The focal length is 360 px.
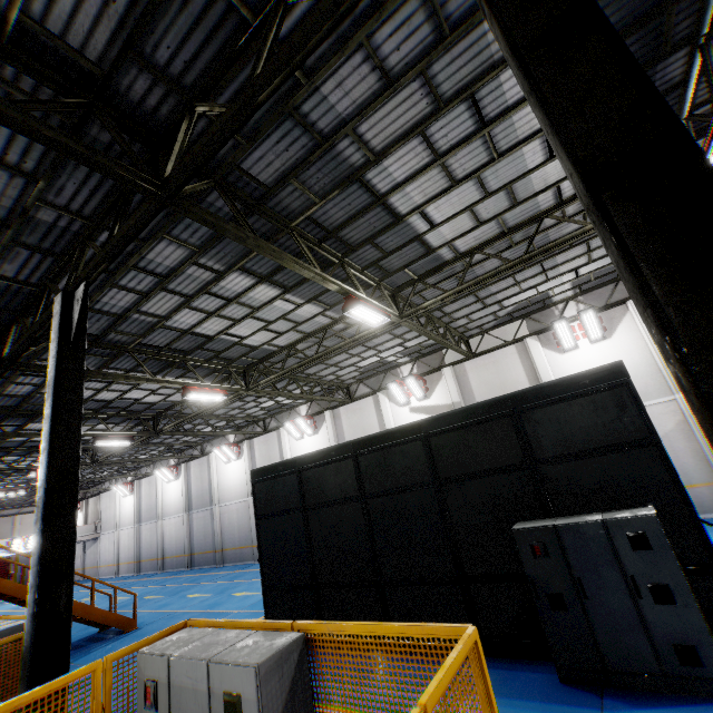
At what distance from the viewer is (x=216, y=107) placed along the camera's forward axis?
4836mm

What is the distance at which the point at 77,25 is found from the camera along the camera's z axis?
425 centimetres

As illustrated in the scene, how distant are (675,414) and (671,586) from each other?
10.9 meters

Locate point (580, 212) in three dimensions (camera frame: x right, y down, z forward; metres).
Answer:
(6.19, -3.98, 9.83)

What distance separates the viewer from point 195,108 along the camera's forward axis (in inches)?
205

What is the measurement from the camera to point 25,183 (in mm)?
5914

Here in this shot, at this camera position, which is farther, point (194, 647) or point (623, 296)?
point (623, 296)

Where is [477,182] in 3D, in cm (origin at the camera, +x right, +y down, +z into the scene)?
(272, -392, 802)

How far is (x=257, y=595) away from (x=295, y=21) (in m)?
18.0

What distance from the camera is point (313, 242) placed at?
8.52 m

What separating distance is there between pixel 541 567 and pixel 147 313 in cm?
1104

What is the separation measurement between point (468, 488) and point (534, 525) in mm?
1463

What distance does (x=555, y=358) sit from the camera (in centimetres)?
1552

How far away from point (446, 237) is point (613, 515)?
7.25 meters

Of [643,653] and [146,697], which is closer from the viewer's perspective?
[146,697]

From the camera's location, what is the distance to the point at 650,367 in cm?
1364

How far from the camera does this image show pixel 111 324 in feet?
34.0

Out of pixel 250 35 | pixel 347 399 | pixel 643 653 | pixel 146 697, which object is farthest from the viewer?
pixel 347 399

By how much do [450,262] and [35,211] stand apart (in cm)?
968

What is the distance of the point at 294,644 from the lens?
3.45 meters

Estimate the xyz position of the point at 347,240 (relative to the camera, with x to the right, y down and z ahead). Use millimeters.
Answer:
(-238, -2931, 8977)

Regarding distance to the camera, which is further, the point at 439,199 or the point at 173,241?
the point at 439,199

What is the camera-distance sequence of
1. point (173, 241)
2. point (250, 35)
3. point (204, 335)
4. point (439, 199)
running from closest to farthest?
1. point (250, 35)
2. point (173, 241)
3. point (439, 199)
4. point (204, 335)
